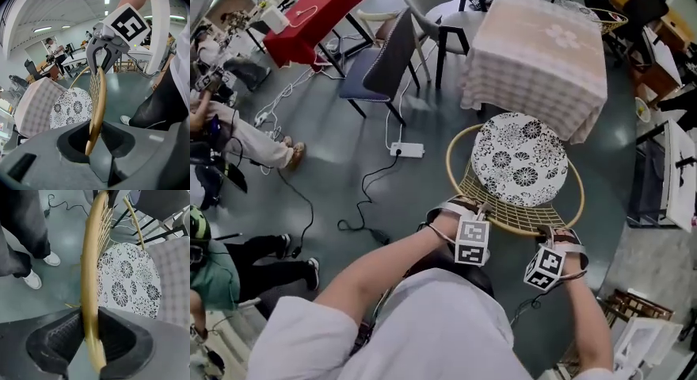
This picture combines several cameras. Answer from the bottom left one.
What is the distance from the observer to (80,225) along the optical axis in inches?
33.77

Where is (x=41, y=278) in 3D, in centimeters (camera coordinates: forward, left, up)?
(72.2, 42.7, 3.6)

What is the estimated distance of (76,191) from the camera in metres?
0.849

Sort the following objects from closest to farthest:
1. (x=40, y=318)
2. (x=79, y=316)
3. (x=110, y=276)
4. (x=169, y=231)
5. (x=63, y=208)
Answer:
(x=40, y=318) → (x=79, y=316) → (x=110, y=276) → (x=169, y=231) → (x=63, y=208)

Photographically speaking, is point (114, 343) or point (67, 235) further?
point (67, 235)

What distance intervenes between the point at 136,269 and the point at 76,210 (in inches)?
37.13

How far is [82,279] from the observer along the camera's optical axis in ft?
0.342

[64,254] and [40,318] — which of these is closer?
[40,318]

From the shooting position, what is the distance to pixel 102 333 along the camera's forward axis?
0.367 ft

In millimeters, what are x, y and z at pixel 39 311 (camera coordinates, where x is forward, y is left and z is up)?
(704, 426, -226)

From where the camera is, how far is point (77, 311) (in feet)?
0.347

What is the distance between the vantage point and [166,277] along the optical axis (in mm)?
572

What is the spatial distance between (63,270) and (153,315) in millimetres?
707

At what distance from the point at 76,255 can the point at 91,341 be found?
80.9 cm

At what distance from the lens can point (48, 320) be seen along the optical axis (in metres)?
0.076

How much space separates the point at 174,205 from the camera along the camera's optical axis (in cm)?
45.8

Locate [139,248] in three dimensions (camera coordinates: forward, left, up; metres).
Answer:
(0.436, -0.229, 0.175)

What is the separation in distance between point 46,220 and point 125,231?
97.9 cm

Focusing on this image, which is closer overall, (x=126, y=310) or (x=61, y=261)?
(x=126, y=310)

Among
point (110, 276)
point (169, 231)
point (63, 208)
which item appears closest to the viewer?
point (110, 276)

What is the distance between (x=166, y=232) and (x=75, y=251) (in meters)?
0.886

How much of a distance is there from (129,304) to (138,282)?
0.419ft

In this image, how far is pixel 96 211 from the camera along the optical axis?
94 millimetres
